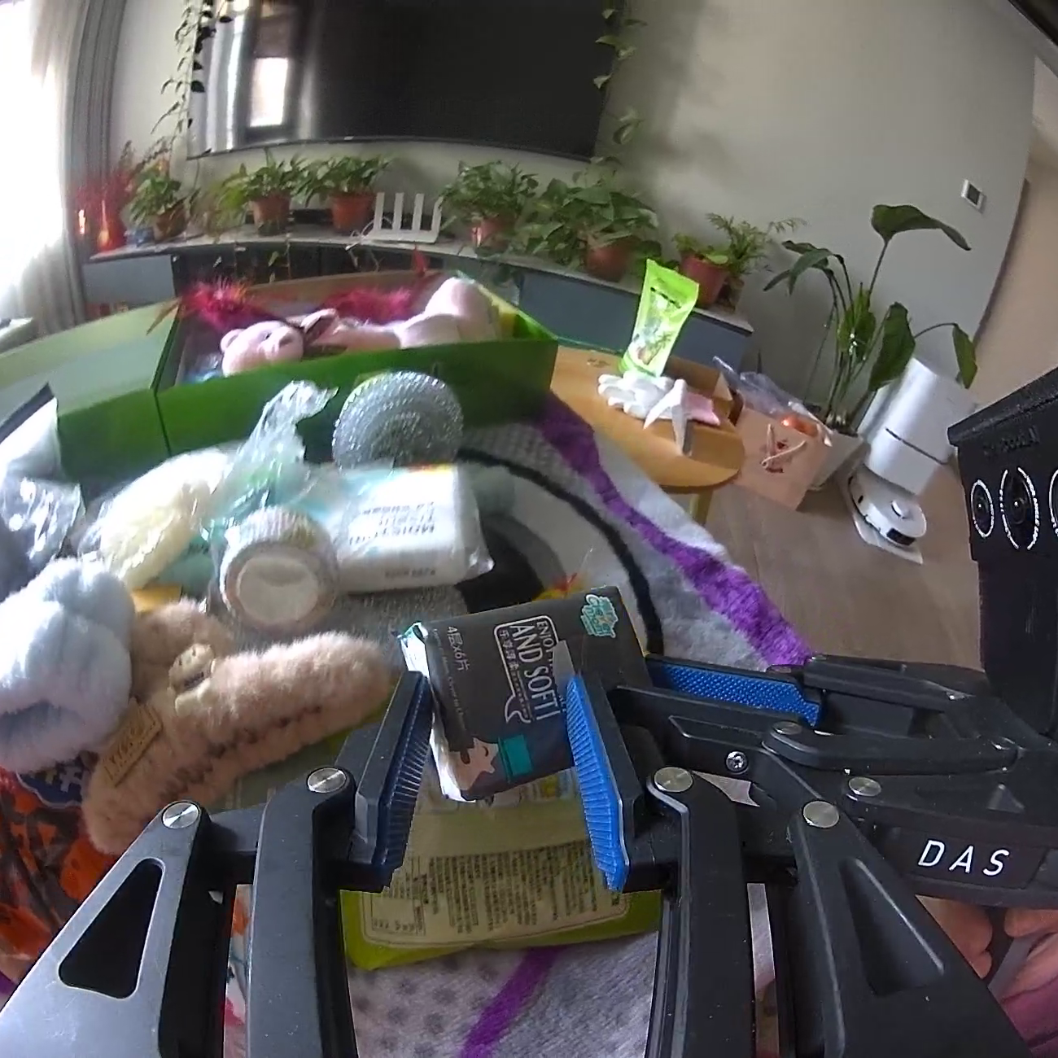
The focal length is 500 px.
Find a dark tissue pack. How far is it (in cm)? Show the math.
Pixel: (507, 701)
Endpoints: (511, 607), (558, 771)
Apparent size = sqrt((558 - 511)^2 + (771 - 607)^2) = 171 px
Actual size: about 4.4 cm
Distance = focal length * actual size / apparent size = 500 * 4.4 / 171 = 12.9 cm
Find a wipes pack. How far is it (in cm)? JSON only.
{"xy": [401, 529], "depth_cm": 19.6}
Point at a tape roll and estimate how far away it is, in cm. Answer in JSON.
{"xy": [275, 578], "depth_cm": 15.2}
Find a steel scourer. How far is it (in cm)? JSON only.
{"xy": [397, 419], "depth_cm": 25.7}
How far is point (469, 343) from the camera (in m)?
0.308
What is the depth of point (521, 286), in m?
1.313
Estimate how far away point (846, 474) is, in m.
1.451
